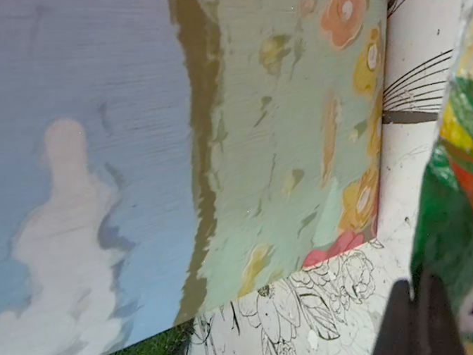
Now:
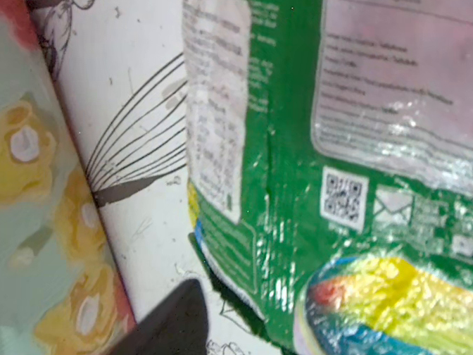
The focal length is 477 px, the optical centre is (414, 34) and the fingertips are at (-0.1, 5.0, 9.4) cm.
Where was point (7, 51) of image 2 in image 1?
out of view
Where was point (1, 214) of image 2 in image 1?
[354, 99]
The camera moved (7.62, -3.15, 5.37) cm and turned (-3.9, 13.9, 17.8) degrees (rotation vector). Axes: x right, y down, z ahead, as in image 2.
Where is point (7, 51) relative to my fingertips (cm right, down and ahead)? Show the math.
Same point in image 1: out of view, so can't triangulate
Estimated depth ≈ 19.3 cm
Right of the camera = (x - centre x) * depth / focal length = (7 - 414) * 19.3 / 477 = -16.5 cm
Down from the camera = (y - centre y) * depth / focal length = (51 - 34) * 19.3 / 477 = 0.7 cm
From the fingertips = (right, down, depth) - fingertips = (-16.5, 0.7, 19.3) - (-0.1, 5.0, 9.4) = (-16.4, -4.3, 9.9) cm
Is that point where the fingertips would close? no
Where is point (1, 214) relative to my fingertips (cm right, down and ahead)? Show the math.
Same point in image 1: (354, 99)
Lens distortion: small
With the camera's turn undone = (354, 99) rotated by (3.9, -13.9, -17.8) degrees = (253, 104)
Disparity in x = 253 - 1 = 252 px
Pixels from centre = 253 - 414 = -161 px
Depth = (focal length * move right - pixels from centre * move ahead) / disparity = (477 * 7.62 - (-161) * 5.37) / 252 = (3634.74 - (-864.57)) / 252 = 4499.31 / 252 = 17.9 cm
Right of the camera ≈ -15.5 cm
Down from the camera ≈ 6.3 cm
From the fingertips = (right, down, depth) - fingertips = (-15.5, 6.3, 17.9) - (-0.1, 5.0, 9.4) = (-15.4, 1.3, 8.5) cm
Is that point where the fingertips would close? no
